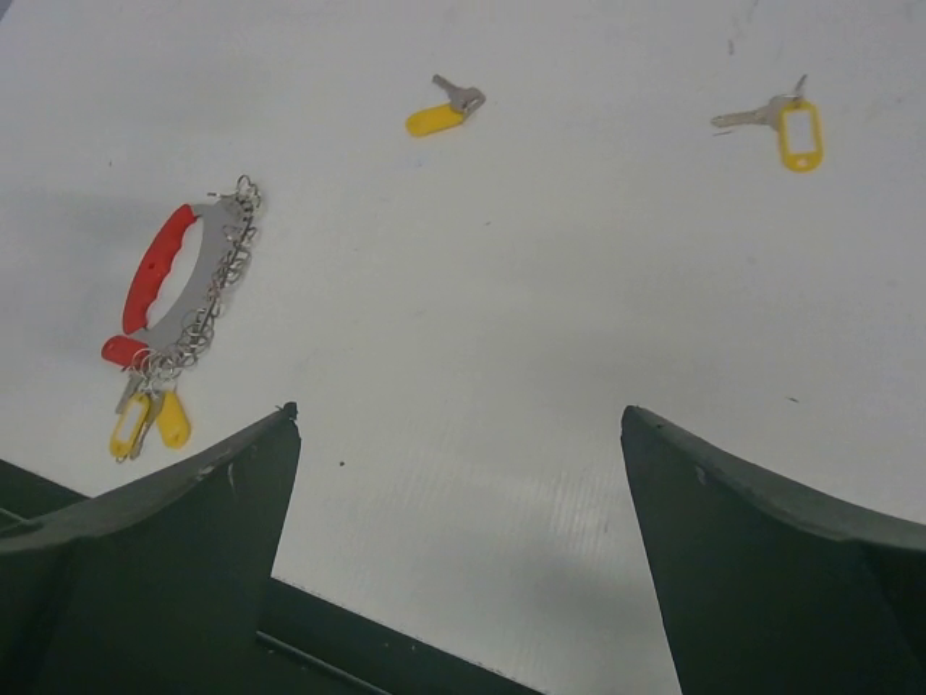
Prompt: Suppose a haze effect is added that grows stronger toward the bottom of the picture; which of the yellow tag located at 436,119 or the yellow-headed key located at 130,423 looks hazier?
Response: The yellow-headed key

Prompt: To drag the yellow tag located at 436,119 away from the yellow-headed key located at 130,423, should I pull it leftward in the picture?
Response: No

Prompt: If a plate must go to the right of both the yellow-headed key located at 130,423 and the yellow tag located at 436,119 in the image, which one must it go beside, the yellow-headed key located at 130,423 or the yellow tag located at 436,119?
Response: The yellow tag

